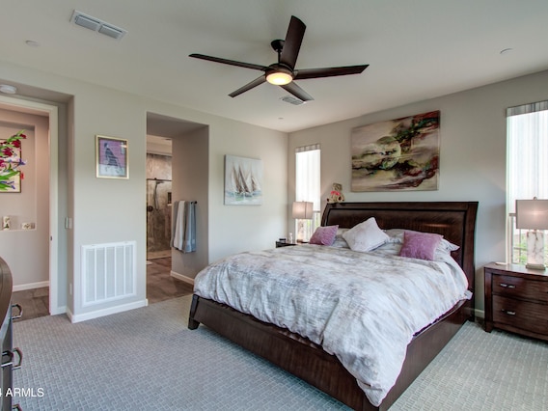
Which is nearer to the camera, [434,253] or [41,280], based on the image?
[434,253]

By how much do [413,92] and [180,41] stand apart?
115 inches

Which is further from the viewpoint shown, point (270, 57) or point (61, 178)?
point (61, 178)

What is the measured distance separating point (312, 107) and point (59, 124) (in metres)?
3.43

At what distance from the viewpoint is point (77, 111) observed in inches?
144

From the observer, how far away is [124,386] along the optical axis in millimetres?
2333

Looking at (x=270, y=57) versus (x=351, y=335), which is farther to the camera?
(x=270, y=57)

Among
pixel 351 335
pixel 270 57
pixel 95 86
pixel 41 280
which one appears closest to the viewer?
pixel 351 335

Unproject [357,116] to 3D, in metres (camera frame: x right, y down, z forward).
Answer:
(1.41, -1.50, 4.95)

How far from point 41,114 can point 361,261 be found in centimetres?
533

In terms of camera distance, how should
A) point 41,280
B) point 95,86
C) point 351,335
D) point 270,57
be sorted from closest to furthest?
point 351,335 → point 270,57 → point 95,86 → point 41,280

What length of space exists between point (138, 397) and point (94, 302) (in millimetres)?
2017

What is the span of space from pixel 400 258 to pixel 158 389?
2698 mm

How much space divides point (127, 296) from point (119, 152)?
1.90 metres

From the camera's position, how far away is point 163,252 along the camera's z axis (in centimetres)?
812

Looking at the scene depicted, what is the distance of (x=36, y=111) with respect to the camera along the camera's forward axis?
398cm

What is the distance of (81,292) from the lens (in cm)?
369

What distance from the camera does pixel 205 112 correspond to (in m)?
4.87

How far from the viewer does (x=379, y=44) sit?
2.74m

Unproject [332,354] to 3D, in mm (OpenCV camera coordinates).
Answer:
(405, 1027, 2037)

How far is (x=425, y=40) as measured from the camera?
2.63m

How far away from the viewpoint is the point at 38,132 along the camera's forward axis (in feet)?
16.4

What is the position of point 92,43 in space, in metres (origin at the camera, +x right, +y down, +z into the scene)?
(-1.68, -1.50, 2.82)
